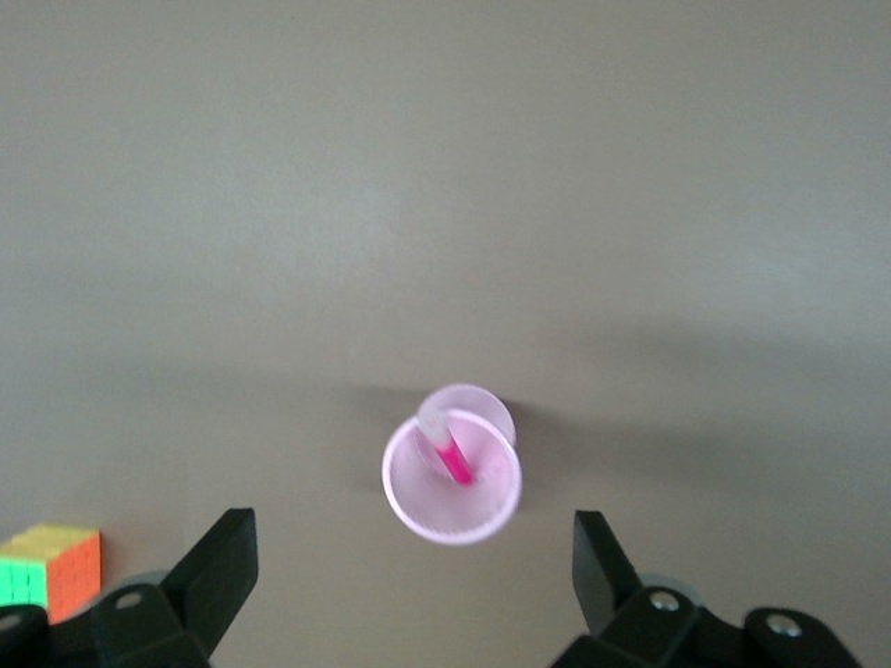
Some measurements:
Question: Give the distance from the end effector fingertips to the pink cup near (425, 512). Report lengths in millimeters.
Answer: 223 millimeters

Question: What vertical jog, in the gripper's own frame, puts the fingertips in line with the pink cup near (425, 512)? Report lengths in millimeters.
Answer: 78 millimeters down

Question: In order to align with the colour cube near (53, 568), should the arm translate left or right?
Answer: left

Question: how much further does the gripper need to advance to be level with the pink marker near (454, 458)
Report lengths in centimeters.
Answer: 22.2 centimeters

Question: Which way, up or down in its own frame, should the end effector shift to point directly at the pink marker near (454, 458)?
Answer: down

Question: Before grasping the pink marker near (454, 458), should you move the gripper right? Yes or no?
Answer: yes

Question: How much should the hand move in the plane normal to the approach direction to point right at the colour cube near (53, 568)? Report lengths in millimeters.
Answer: 323 millimeters to the left and 154 millimeters down

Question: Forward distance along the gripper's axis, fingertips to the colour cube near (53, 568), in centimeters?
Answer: 27.2 centimeters

